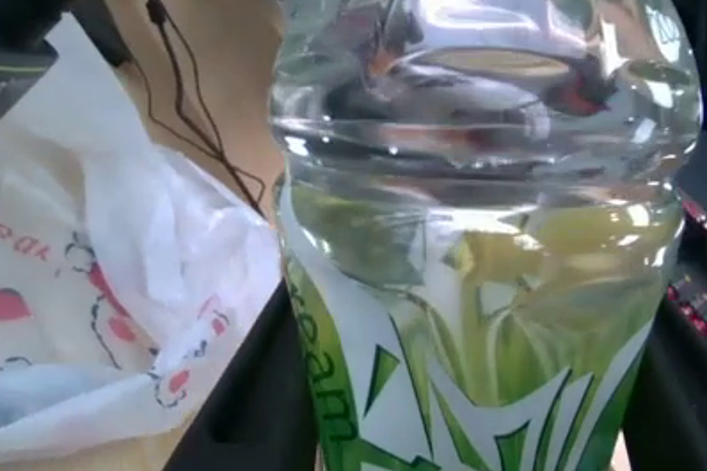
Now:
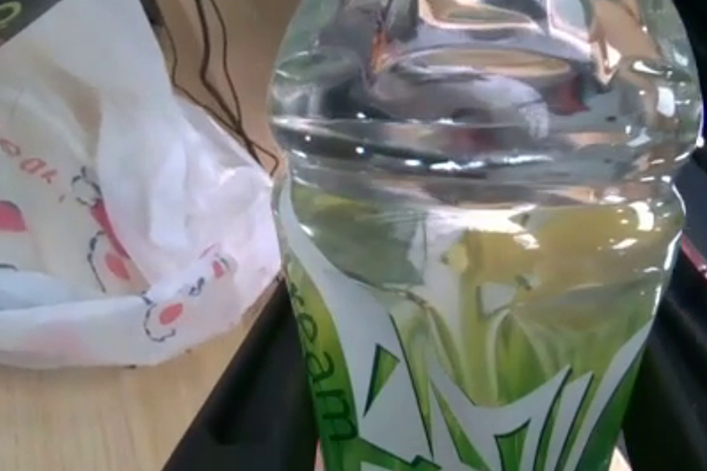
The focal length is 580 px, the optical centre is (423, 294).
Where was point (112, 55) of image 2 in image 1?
[87, 116]
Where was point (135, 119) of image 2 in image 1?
[119, 177]
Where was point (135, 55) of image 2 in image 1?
[110, 113]
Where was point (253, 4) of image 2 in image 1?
[219, 20]
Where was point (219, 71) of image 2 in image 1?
[195, 103]
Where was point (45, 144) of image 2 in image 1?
[35, 219]
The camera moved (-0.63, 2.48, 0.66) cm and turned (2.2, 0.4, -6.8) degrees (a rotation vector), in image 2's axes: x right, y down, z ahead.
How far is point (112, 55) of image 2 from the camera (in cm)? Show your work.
In image 1: (87, 116)
Lens distortion: small
With the camera's turn undone = (87, 116) rotated by (-2.2, -0.4, 6.8) degrees = (108, 101)
Shift in y = 101 - 55 = 46 px
Pixels from centre = 101 - 294 = -193 px
Depth = (focal length * move down - pixels from centre * move ahead) / shift = (580 * 2.48 - (-193) * 0.66) / 46 = (1438.4 - (-127.38)) / 46 = 1565.78 / 46 = 34.0 cm
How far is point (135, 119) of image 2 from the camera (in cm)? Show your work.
In image 1: (119, 177)
Lens distortion: small
With the camera's turn undone = (119, 177) rotated by (-2.2, -0.4, 6.8) degrees = (131, 164)
Shift in y = 164 - 119 = 45 px
Pixels from centre = 164 - 294 = -130 px
Depth = (focal length * move down - pixels from centre * move ahead) / shift = (580 * 2.48 - (-130) * 0.66) / 45 = (1438.4 - (-85.8)) / 45 = 1524.2 / 45 = 33.9 cm
